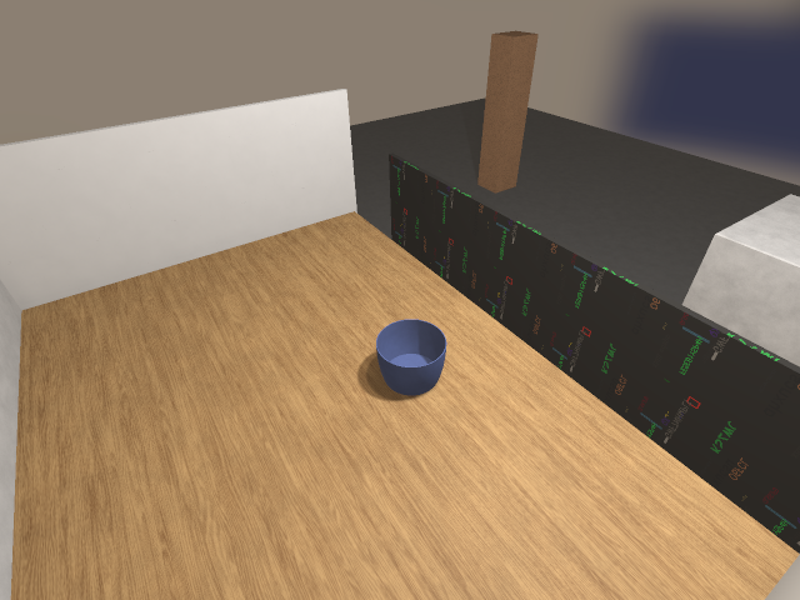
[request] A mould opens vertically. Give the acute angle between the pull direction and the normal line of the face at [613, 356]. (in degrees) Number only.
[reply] 90
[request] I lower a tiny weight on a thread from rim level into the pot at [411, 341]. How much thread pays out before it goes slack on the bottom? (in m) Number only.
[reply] 0.107
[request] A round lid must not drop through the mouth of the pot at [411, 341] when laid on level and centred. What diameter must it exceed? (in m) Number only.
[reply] 0.163
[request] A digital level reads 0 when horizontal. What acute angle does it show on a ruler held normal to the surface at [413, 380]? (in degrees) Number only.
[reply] 5
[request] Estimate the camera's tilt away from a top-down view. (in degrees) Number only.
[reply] 52
